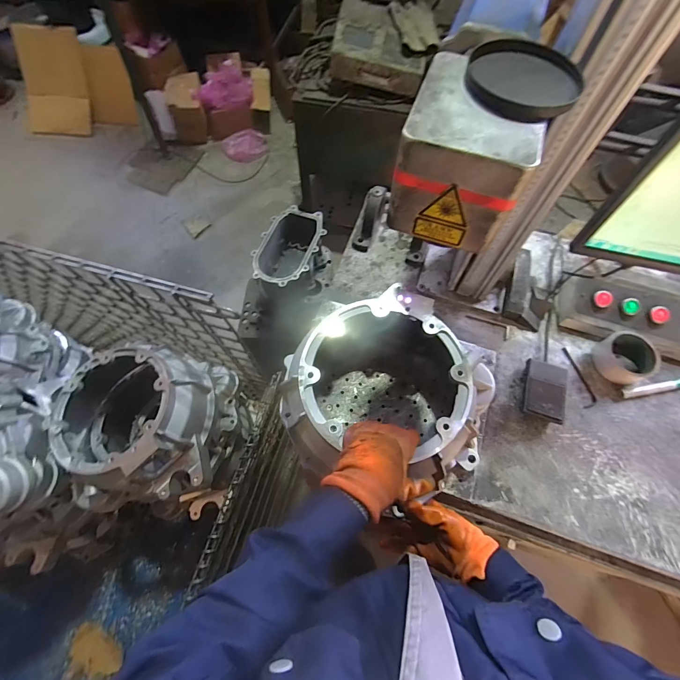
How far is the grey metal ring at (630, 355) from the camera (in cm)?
63.8
